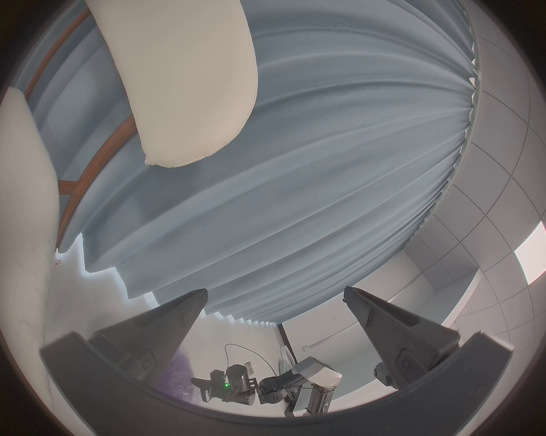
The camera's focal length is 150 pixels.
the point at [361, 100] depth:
12 inches
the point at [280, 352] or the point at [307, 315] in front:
The point at [280, 352]
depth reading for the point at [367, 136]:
14 inches
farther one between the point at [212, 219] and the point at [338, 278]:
The point at [338, 278]
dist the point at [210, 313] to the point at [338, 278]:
47 inches
